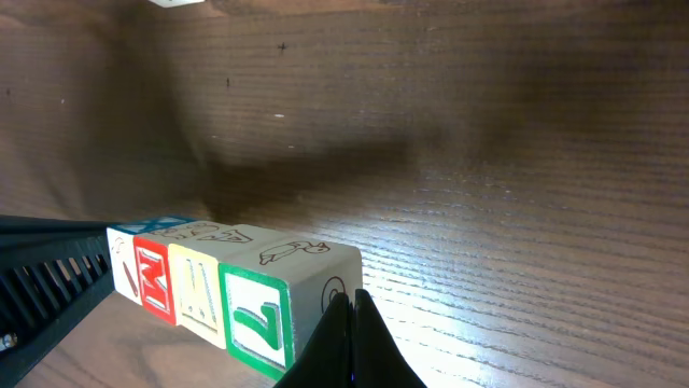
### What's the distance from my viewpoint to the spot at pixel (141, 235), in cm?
Estimated at 13.8 cm.

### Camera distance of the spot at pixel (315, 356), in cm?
Somewhere near 6.1 cm.

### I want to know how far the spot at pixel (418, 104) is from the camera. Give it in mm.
Around 161 mm.

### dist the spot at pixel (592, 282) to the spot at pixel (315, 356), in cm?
Approximately 13.6 cm.

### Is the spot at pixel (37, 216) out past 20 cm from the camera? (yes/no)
yes

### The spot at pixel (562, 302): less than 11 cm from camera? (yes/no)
no

